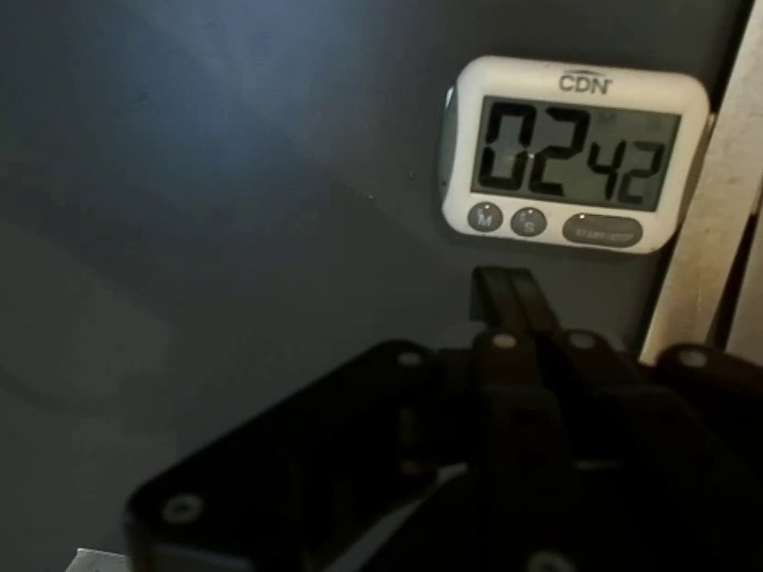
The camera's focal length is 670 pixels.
The span of the digital timer at x=571, y=135 from edge to edge is 8.1 centimetres.
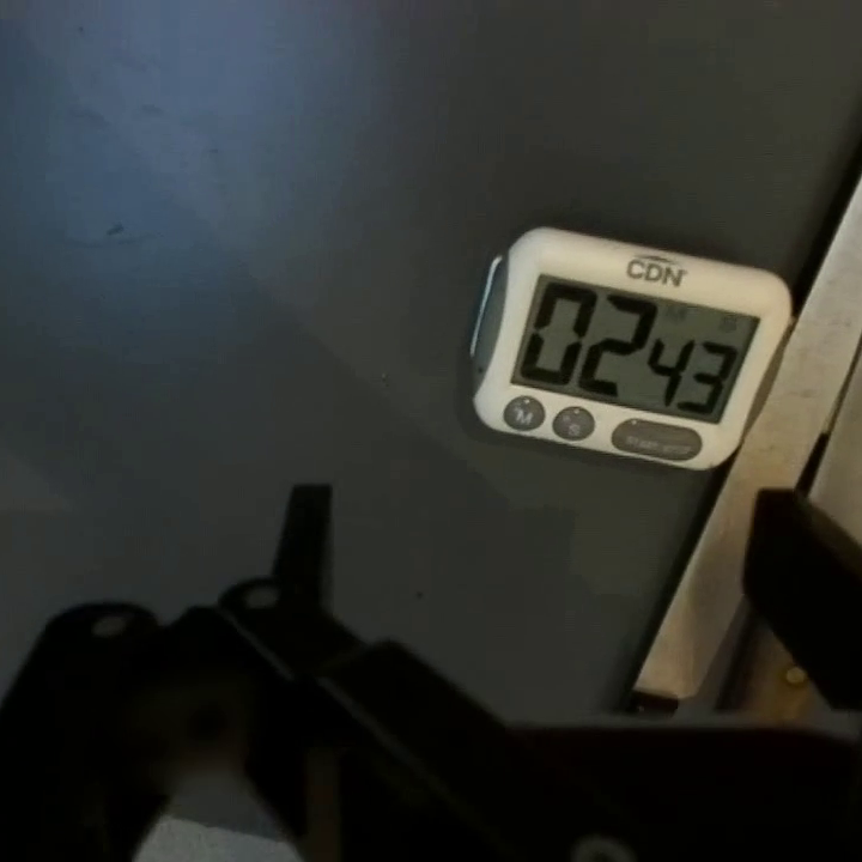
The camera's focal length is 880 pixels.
The span of the white timer at x=629, y=333 from edge to edge is 8.3 centimetres.
